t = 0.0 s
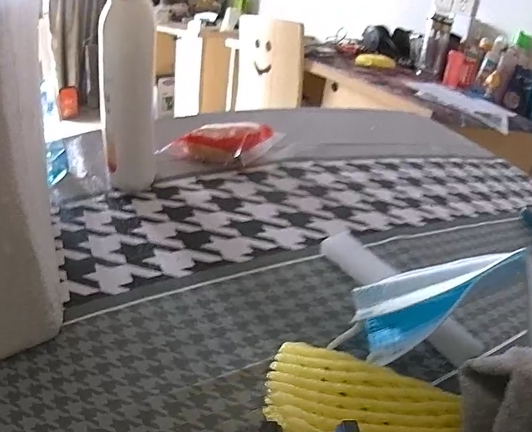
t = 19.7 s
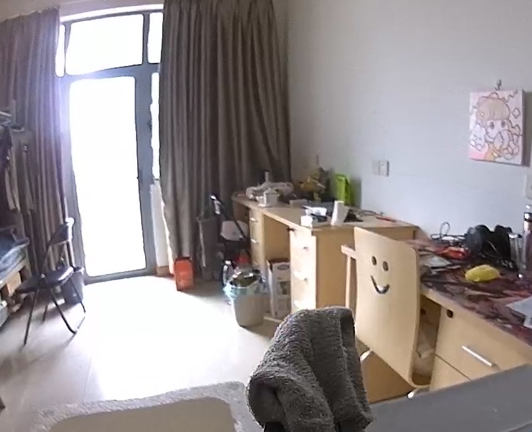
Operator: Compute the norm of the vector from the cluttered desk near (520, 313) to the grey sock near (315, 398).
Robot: 92.7 cm
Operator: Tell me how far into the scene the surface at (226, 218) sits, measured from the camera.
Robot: 327.1 cm
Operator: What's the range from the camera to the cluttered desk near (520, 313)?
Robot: 79.7 cm
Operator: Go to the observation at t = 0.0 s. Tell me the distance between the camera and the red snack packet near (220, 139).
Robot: 33.4 cm
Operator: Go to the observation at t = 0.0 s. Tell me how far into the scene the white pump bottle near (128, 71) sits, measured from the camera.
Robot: 24.7 cm
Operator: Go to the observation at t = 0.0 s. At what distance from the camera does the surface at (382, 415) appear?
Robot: 11.3 cm
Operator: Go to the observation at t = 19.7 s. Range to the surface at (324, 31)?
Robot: 290.1 cm
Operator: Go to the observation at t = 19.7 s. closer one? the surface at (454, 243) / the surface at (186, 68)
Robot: The surface at (454, 243)
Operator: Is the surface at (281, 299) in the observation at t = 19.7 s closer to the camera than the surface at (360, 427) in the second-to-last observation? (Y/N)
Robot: N
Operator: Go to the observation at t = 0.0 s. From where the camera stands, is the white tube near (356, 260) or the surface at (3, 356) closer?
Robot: The surface at (3, 356)
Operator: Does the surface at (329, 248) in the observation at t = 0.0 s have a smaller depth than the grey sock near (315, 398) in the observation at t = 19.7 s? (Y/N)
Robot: N
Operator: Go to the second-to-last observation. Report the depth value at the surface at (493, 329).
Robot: 19.5 cm
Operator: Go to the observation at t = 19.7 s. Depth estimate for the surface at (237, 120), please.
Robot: 371.4 cm
